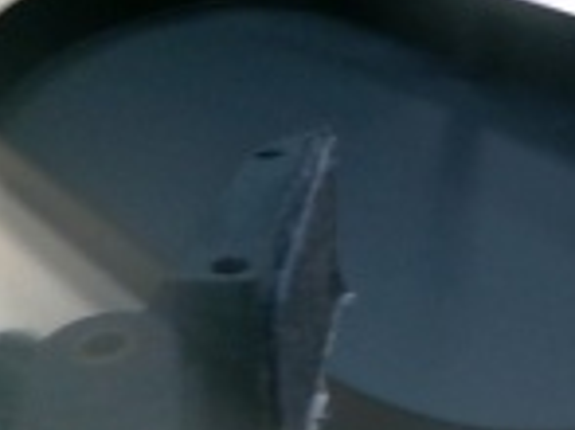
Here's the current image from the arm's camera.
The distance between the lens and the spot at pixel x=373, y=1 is 13 in.
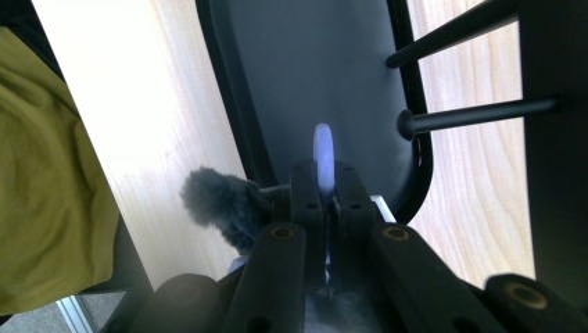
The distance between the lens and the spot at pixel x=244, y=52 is 10 in.
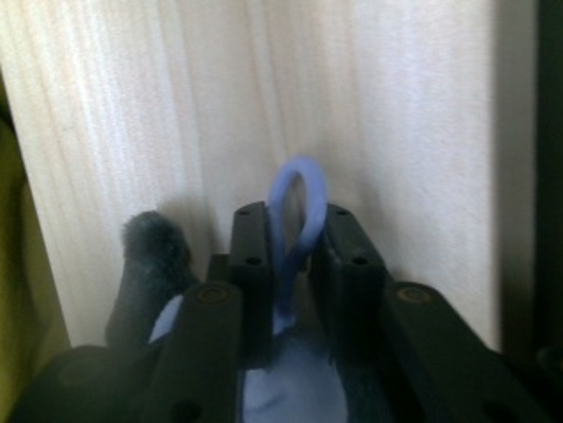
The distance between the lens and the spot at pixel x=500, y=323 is 4 in.
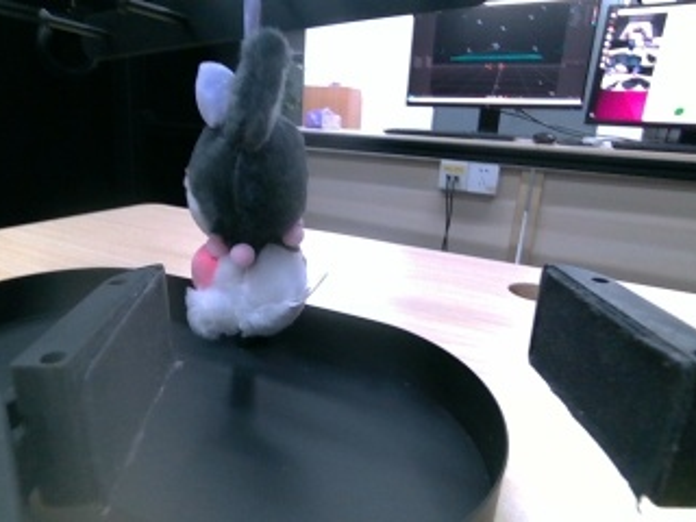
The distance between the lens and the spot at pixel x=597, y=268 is 53 in.
